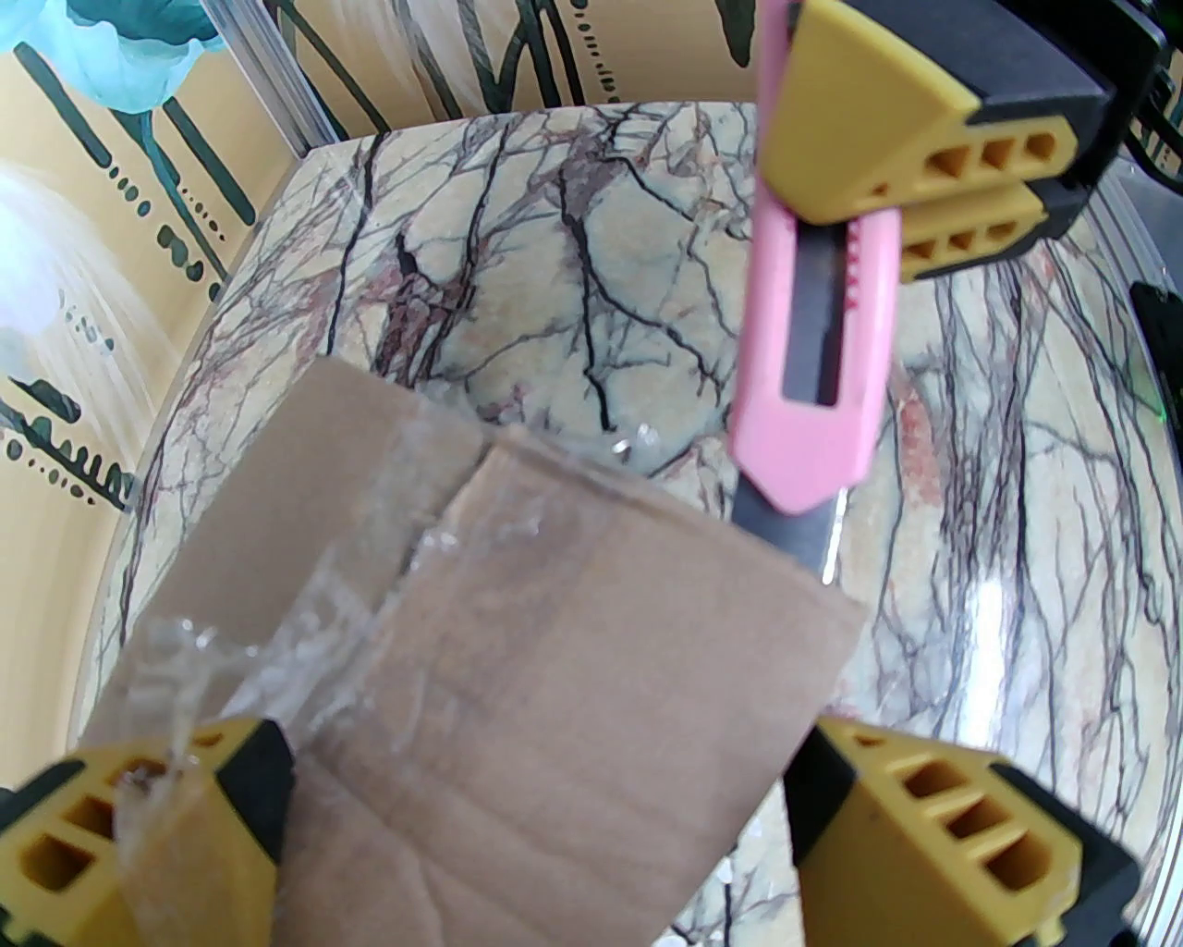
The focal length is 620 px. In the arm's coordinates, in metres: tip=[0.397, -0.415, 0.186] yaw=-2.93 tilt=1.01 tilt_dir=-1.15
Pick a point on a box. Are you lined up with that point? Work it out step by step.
Box: pixel (518, 702)
Spot straight below the gripper: (504, 739)
Error right in the image ≈ 0.004 m
Error up in the image ≈ 0.006 m
Image right, in the arm's axes = (cos(yaw), sin(yaw)) = (cos(-2.93), sin(-2.93)) = (-0.978, -0.210)
Image up, in the arm's axes = (-sin(yaw), cos(yaw)) = (0.210, -0.978)
Move = error right × image right + error up × image up = 0.004 × (-0.978, -0.210) + 0.006 × (0.210, -0.978) = (-0.003, -0.007) m
New position = tip + move = (0.397, -0.415) + (-0.003, -0.007) = (0.394, -0.422) m
Distance to move = √((-0.003)² + (-0.007)²) = 0.008 m
Lined up (within 0.02 m)? 0.008 < 0.02, so yes
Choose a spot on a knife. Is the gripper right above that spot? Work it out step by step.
Knife: pixel (813, 369)
Spot straight below the gripper: (504, 739)
Error right in the image ≈ 0.057 m
Error up in the image ≈ 0.051 m
Image right, in the arm's axes = (cos(yaw), sin(yaw)) = (cos(-2.93), sin(-2.93)) = (-0.978, -0.210)
Image up, in the arm's axes = (-sin(yaw), cos(yaw)) = (0.210, -0.978)
Move = error right × image right + error up × image up = 0.057 × (-0.978, -0.210) + 0.051 × (0.210, -0.978) = (-0.045, -0.062) m
New position = tip + move = (0.397, -0.415) + (-0.045, -0.062) = (0.352, -0.477) m
Distance to move = √((-0.045)² + (-0.062)²) = 0.077 m
Lined up (within 0.02 m)? 0.077 ≥ 0.02, so no
